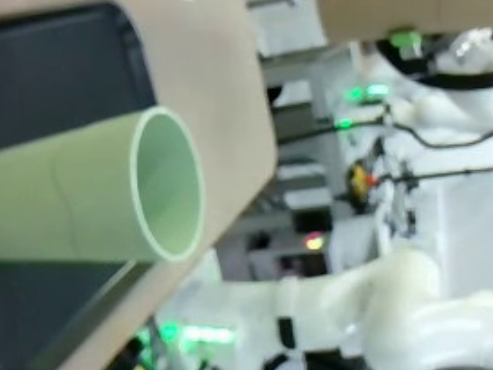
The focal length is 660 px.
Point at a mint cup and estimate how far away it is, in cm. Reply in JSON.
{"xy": [103, 192], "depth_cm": 33.2}
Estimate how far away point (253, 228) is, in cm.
284.4
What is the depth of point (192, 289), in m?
1.040
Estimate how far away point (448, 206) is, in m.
2.468
